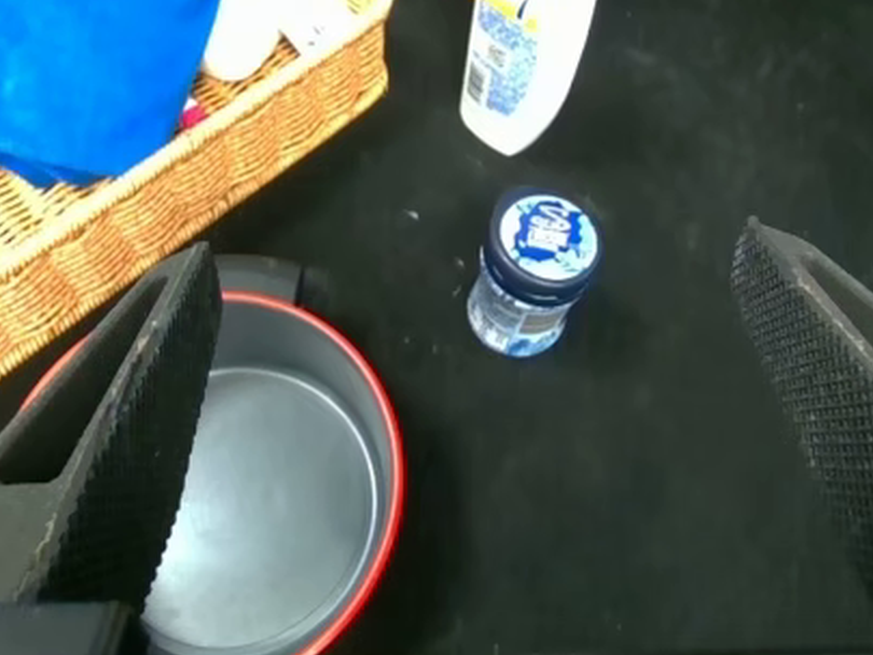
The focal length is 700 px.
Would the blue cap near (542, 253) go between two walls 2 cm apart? no
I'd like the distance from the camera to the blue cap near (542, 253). 28.0 cm
